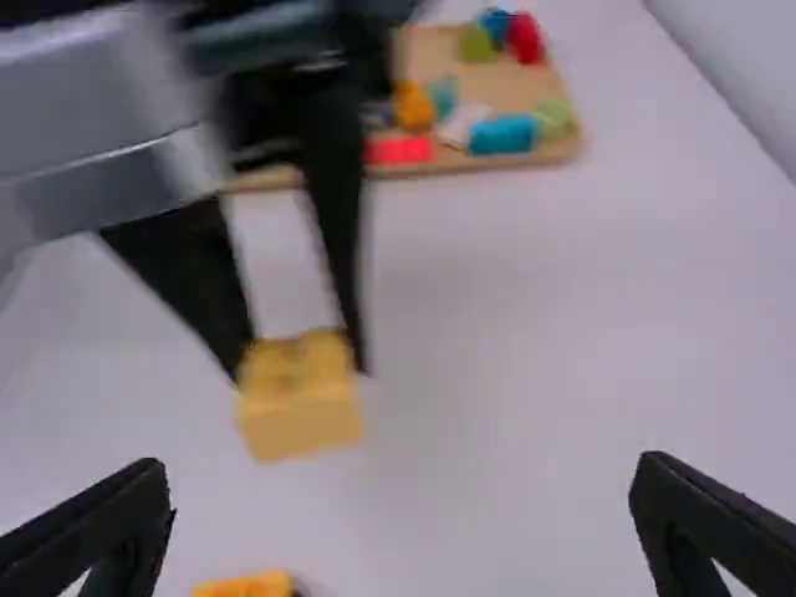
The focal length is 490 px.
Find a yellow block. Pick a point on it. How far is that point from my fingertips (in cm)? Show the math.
Where the fingertips would meet: at (403, 483), depth ~ 9.5 cm
Yellow block: at (296, 407), depth ~ 13.3 cm
Ahead = object depth - fingertip depth = 13.3 - 9.5 = 3.8 cm
Right of the fingertips ~ -2.9 cm
Down from the fingertips ~ -0.7 cm
Distance = sqrt(ahead**2 + right**2 + down**2) = sqrt(3.8**2 + (-2.9)**2 + (-0.7)**2) = 4.8 cm
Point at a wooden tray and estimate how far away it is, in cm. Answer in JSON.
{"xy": [501, 83], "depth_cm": 52.9}
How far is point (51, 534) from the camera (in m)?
0.07
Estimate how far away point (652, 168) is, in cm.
43.6
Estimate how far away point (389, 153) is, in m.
0.46
